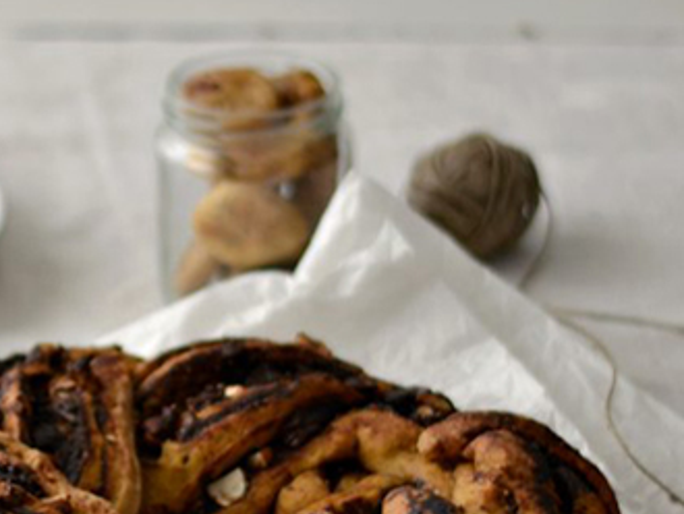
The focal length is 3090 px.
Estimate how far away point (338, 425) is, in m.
1.047
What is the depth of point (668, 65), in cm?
155.6
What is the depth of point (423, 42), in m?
1.590
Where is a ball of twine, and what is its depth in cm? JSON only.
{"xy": [477, 193], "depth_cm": 131.4}
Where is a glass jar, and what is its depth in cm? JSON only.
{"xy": [245, 164], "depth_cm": 126.2}
